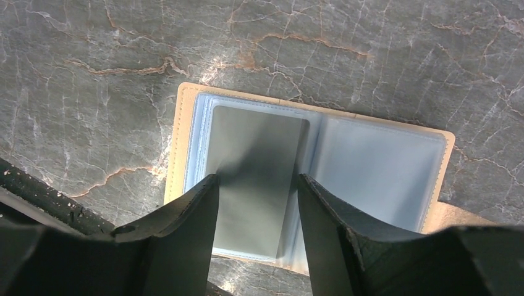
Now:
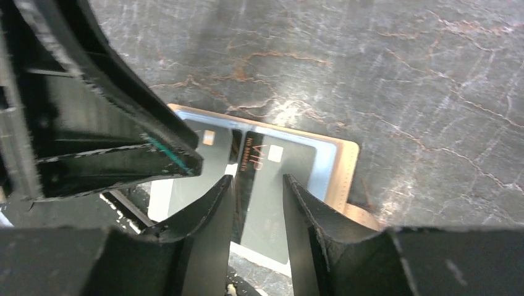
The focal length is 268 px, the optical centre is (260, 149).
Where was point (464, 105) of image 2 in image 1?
[510, 114]
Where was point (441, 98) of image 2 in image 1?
[489, 106]
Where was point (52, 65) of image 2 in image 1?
out of view
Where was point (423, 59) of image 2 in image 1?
[476, 60]
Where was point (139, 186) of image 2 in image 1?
[94, 214]
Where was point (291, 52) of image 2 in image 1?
[322, 37]
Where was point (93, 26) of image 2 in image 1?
moved
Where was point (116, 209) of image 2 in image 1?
hidden
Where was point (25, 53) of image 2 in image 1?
out of view
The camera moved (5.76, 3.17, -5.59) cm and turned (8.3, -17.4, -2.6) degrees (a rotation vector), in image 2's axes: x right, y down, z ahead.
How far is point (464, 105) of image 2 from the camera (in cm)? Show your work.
Same point in image 1: (510, 114)
Lens distortion: small
Corrected for the turn = (510, 114) rotated by (-8.3, 17.4, 2.6) degrees = (730, 165)
Disparity in x = 730 - 464 = 266 px
Pixels from centre = 730 - 260 = 470 px
Depth = (focal length * move right - pixels from centre * move ahead) / disparity = (268 * 5.76 - 470 * (-5.59)) / 266 = (1543.68 - (-2627.3)) / 266 = 4170.98 / 266 = 15.7 cm
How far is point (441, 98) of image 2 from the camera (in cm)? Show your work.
Same point in image 1: (489, 106)
Lens distortion: small
Corrected for the turn = (489, 106) rotated by (-8.3, 17.4, 2.6) degrees = (684, 153)
Disparity in x = 684 - 441 = 243 px
Pixels from centre = 684 - 260 = 424 px
Depth = (focal length * move right - pixels from centre * move ahead) / disparity = (268 * 5.76 - 424 * (-5.59)) / 243 = (1543.68 - (-2370.16)) / 243 = 3913.84 / 243 = 16.1 cm
